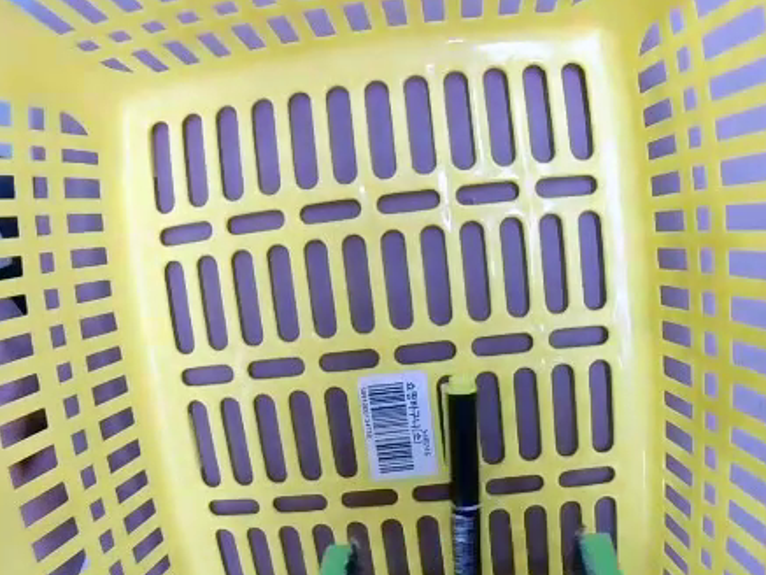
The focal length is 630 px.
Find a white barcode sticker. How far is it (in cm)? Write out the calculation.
Location: (398, 428)
Opposite edges: (392, 375), (405, 477)
Span in pixels = √((405 − 392)² + (477 − 375)²) = 103 px
True span ≈ 3.9 cm
Distance from the camera = focal length × true span ÷ span in pixels = 630 × 3.9 ÷ 103 = 23.9 cm
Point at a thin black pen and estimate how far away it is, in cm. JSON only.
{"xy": [465, 514], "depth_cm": 22.2}
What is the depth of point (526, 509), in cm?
23.7
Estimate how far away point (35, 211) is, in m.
0.164
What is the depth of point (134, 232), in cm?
21.3
